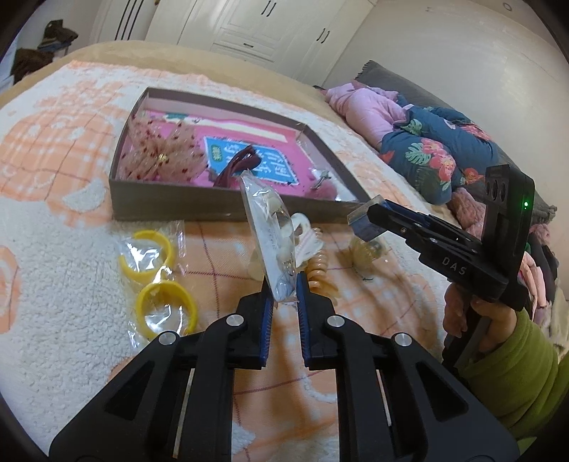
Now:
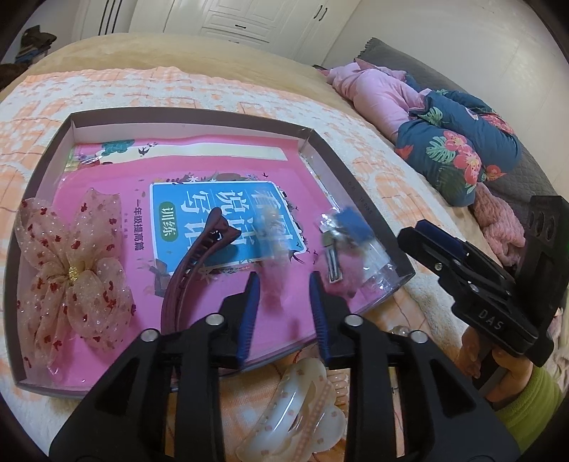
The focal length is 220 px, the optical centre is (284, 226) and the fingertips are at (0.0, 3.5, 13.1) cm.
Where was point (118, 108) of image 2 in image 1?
[179, 91]
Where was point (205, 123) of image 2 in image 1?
[234, 111]
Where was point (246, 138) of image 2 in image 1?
[261, 125]
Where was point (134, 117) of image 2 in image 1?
[189, 99]
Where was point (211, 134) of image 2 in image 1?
[238, 119]
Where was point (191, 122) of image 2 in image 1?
[226, 109]
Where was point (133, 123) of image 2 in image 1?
[188, 103]
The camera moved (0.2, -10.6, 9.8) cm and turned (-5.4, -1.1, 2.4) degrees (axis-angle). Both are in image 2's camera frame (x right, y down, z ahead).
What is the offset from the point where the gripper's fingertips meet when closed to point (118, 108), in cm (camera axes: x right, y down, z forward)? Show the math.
In image 1: (179, 91)
Lens distortion: too large to triangulate
Depth ≈ 14.4 cm
Right of the camera ≈ -16.2 cm
Down from the camera ≈ -11.5 cm
Offset = (right, down, depth) - fingertips = (-16.2, -11.5, 14.4) - (0.0, 3.5, 13.1) = (-16.2, -15.0, 1.3) cm
Between the fingers? no
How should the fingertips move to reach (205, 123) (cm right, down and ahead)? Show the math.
In image 1: (234, 111)
Lens distortion: too large to triangulate
Depth ≈ 20.9 cm
Right of the camera ≈ -8.6 cm
Down from the camera ≈ -11.3 cm
Offset = (right, down, depth) - fingertips = (-8.6, -11.3, 20.9) - (0.0, 3.5, 13.1) = (-8.6, -14.8, 7.8) cm
Between the fingers? no
